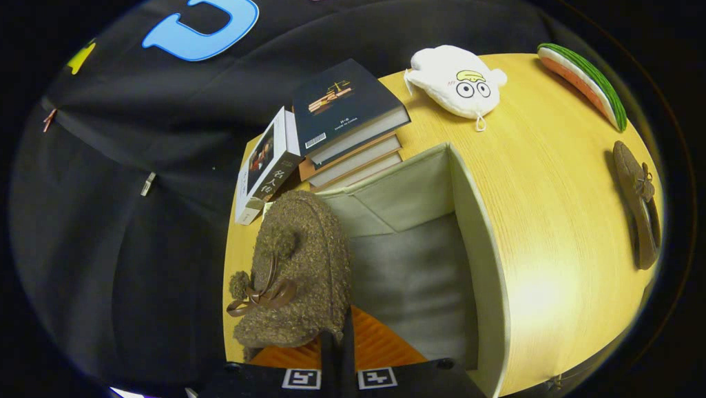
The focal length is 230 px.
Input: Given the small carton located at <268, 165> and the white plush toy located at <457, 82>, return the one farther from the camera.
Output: the small carton
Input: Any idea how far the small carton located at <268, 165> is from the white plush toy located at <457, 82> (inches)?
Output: about 14.5 inches
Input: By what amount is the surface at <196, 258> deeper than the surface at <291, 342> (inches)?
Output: about 24.6 inches
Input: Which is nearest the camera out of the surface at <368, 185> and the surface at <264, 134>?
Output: the surface at <368, 185>
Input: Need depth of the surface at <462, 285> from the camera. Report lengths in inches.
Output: about 9.5 inches
